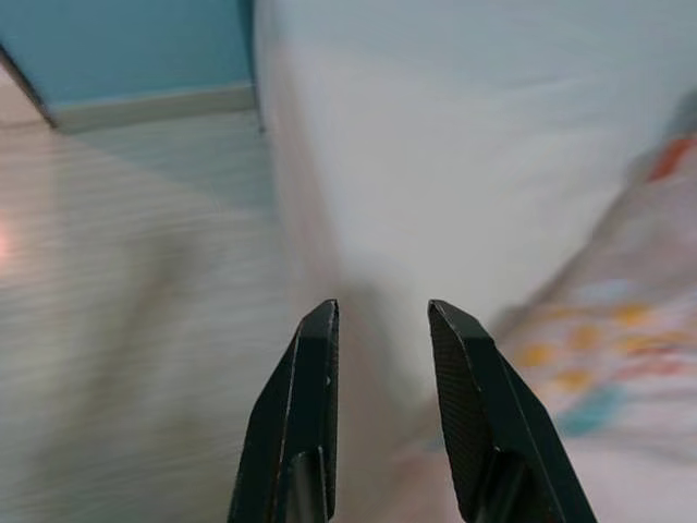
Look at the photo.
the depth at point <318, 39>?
47.2 cm
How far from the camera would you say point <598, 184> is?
37.7 cm
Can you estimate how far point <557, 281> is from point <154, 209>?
79.1 cm
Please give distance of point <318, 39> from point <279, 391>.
47.2 cm
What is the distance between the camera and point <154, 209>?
89.2 cm
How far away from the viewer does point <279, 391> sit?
7.7 cm
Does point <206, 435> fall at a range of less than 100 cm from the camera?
yep
